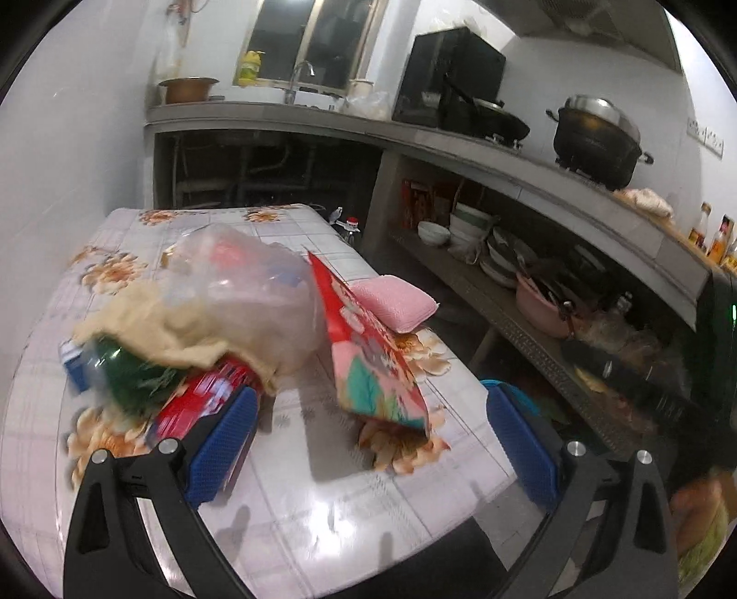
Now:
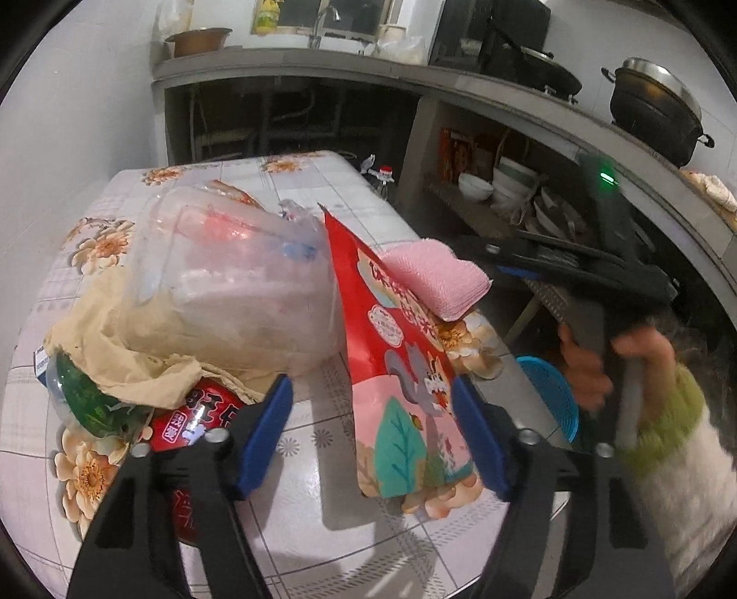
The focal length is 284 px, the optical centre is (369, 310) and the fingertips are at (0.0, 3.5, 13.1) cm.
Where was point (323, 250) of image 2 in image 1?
[306, 279]
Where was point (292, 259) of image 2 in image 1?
[286, 282]
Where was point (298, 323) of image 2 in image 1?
[291, 326]
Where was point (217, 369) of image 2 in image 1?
[238, 347]
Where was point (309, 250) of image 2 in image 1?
[297, 277]
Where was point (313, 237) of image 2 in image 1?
[300, 268]
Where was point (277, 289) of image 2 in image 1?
[277, 301]
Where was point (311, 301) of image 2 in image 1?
[300, 311]
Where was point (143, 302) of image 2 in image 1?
[181, 300]
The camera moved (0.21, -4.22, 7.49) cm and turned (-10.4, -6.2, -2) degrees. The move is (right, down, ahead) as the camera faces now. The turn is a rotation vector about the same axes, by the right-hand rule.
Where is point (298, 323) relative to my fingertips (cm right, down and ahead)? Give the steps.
Same point in image 1: (291, 326)
Lens distortion: small
Without the rotation = (291, 326) rotated by (10.4, 6.2, 2) degrees = (323, 272)
Disparity in y = 272 - 323 = -51 px
Pixels from centre = 272 - 310 = -38 px
Depth = (focal length * move down - pixels from centre * move ahead) / disparity = (284 * (-4.22) - (-38) * 7.49) / (-51) = (-1198.48 - (-284.62)) / (-51) = -913.86 / (-51) = 17.9 cm
Right of the camera = (x - centre x) * depth / focal length = (298 - 369) * 17.9 / 284 = -4.5 cm
Down from the camera = (y - centre y) * depth / focal length = (323 - 310) * 17.9 / 284 = 0.8 cm
From the fingertips = (right, down, depth) - fingertips = (-4.5, 0.8, 17.9) - (0.0, 3.5, 13.1) = (-4.5, -2.7, 4.8) cm
Would the fingertips close on that exact spot? no
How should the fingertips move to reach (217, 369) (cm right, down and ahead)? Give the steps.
Same point in image 1: (238, 347)
Lens distortion: significant, but it mostly cancels in the depth
Without the rotation = (238, 347) rotated by (10.4, 6.2, 2) degrees = (274, 291)
Disparity in y = 291 - 369 = -78 px
Pixels from centre = 291 - 310 = -19 px
Depth = (focal length * move down - pixels from centre * move ahead) / disparity = (284 * (-4.22) - (-19) * 7.49) / (-78) = (-1198.48 - (-142.31)) / (-78) = -1056.17 / (-78) = 13.5 cm
Right of the camera ≈ -8.2 cm
Down from the camera ≈ 3.2 cm
From the fingertips = (right, down, depth) - fingertips = (-8.2, 3.2, 13.5) - (0.0, 3.5, 13.1) = (-8.2, -0.3, 0.4) cm
Would the fingertips close on that exact spot? no
